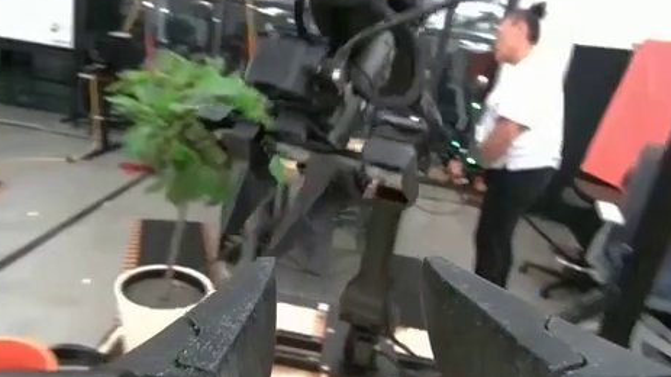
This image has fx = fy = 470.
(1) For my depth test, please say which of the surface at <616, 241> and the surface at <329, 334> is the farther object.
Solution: surface at <616, 241>
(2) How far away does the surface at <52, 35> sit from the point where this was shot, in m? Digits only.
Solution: 4.52
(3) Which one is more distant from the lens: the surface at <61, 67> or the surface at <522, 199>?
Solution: surface at <61, 67>
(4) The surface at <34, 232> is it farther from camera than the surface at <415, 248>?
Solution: No.
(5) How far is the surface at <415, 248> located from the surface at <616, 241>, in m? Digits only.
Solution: 1.35
